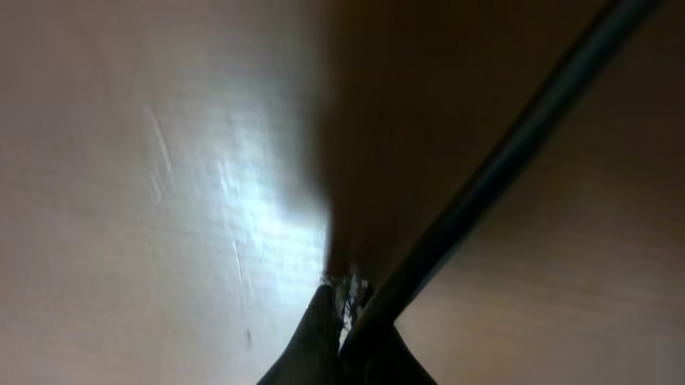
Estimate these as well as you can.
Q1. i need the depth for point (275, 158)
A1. about 8.4 centimetres

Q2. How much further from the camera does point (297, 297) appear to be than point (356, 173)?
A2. about 2.1 centimetres

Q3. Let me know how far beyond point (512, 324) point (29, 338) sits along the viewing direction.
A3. about 2.3 centimetres

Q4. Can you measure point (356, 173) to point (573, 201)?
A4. about 5.2 centimetres

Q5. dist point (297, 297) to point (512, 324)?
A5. about 6.5 centimetres

